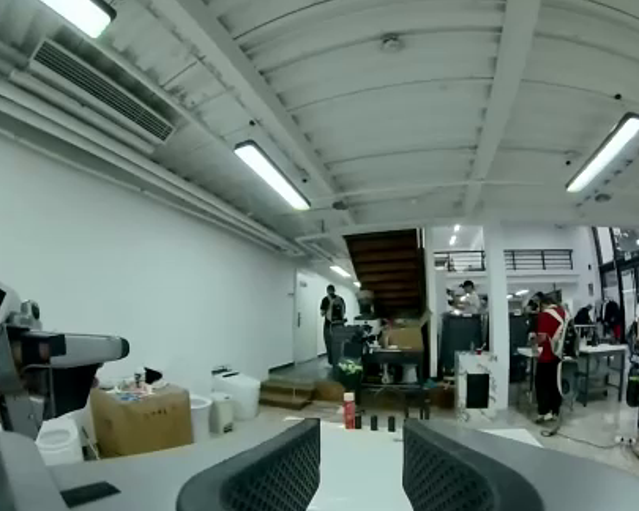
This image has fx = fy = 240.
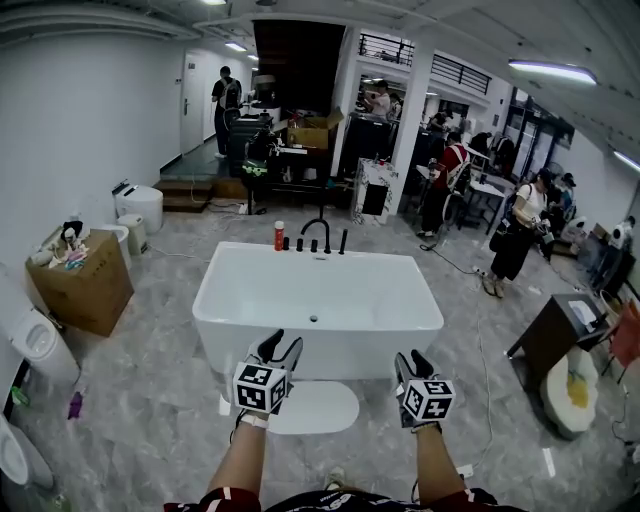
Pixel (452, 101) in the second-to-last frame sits 1.62m from the camera.
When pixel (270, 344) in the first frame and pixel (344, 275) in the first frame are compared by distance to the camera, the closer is pixel (270, 344) in the first frame.
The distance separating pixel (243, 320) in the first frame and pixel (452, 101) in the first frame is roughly 3.65m.
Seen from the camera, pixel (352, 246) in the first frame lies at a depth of 4.27m.
